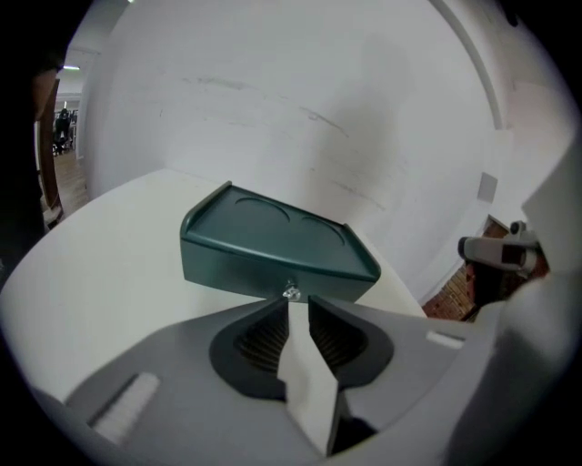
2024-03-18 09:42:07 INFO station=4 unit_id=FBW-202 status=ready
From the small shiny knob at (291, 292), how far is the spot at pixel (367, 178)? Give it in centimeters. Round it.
47 cm
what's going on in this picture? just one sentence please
a gripper is reaching toward a dark green box with a small shiny knob on its front, sitting on a white table by a white wall.
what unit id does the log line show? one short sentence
the unit id is FBW-202.
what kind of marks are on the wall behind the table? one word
scuffs
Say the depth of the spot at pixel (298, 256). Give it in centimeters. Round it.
15 cm
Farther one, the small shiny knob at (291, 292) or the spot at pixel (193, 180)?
the spot at pixel (193, 180)
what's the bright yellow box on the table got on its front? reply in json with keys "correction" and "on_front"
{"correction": "the box is dark green, not bright yellow", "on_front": "a small shiny knob"}
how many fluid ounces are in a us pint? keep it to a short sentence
there are 16 us fluid ounces in a us pint.
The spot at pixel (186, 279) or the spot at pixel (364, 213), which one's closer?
the spot at pixel (186, 279)
